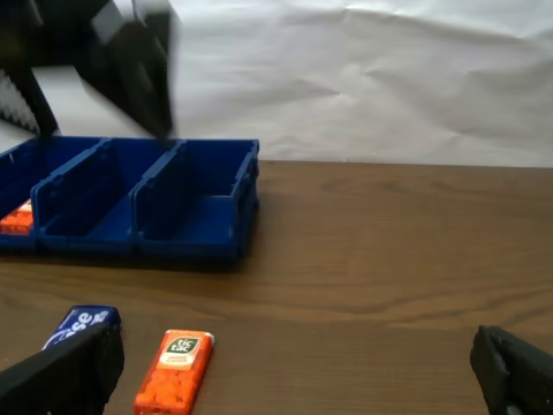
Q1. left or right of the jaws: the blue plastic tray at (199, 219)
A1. left

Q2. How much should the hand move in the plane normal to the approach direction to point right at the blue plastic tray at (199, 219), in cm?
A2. 12.8 to the left and 15.0 down

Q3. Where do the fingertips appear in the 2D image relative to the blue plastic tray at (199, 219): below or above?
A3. Below.

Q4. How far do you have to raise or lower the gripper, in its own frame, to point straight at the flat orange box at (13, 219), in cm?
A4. 11.5 down

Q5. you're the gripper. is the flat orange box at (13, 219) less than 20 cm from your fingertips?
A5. No.

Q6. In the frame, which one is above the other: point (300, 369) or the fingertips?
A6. The fingertips.

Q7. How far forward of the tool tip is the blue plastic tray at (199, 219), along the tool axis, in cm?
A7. 31.9

